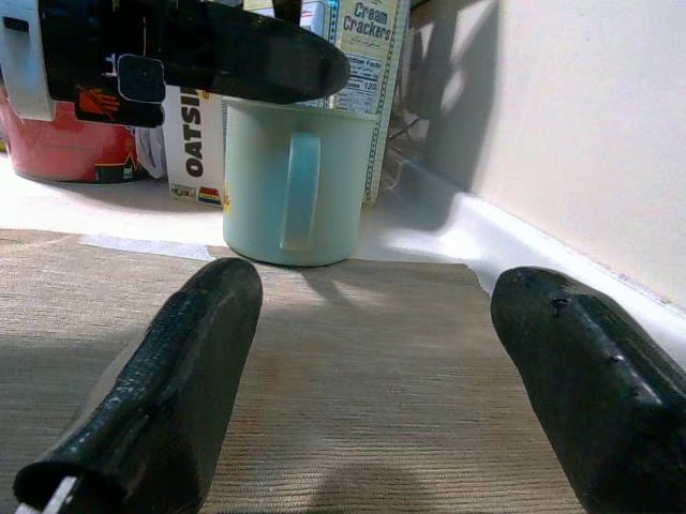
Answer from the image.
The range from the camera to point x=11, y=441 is 9.9 centimetres.
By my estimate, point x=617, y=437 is 6.1 centimetres from the camera.
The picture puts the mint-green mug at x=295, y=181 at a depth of 18.0 centimetres.
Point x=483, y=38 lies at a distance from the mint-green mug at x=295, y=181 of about 22.0 centimetres.
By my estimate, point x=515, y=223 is 24.2 centimetres from the camera.
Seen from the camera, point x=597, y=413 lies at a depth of 6.5 centimetres.
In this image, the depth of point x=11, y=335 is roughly 13.5 centimetres.
